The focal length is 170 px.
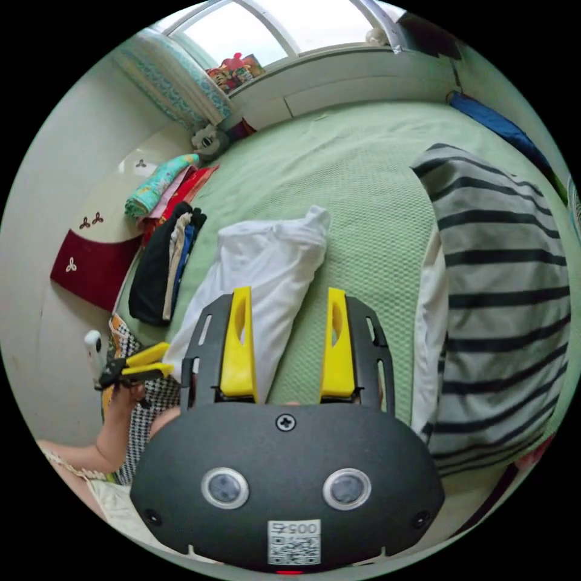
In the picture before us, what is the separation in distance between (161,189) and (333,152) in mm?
927

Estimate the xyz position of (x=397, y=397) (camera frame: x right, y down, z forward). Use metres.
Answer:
(0.111, 0.109, 0.137)

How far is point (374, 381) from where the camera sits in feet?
0.201

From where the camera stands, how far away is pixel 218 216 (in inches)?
19.01

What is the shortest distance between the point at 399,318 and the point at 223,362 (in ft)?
0.599

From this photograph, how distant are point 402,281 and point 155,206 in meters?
1.123

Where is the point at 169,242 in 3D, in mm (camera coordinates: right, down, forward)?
(-366, -153, 413)

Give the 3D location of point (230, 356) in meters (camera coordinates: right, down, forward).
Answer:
(-0.028, 0.028, 0.070)

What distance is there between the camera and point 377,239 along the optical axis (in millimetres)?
214

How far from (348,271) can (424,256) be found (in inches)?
4.14

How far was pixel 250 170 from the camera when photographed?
55.7cm

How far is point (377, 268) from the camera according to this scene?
0.656 feet

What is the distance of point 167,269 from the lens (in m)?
0.413

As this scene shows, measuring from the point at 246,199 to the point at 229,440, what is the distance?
0.530 meters

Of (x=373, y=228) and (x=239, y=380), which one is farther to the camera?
(x=373, y=228)

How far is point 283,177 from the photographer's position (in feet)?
1.345

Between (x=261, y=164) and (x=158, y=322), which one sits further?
(x=261, y=164)

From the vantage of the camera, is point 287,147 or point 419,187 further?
point 287,147

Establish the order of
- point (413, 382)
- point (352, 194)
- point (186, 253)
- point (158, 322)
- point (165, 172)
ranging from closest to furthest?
1. point (413, 382)
2. point (352, 194)
3. point (158, 322)
4. point (186, 253)
5. point (165, 172)

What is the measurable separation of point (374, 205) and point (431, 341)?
221 millimetres

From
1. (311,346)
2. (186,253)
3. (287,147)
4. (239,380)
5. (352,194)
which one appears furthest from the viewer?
(287,147)

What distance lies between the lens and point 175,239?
1.381 ft

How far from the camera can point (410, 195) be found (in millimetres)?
213
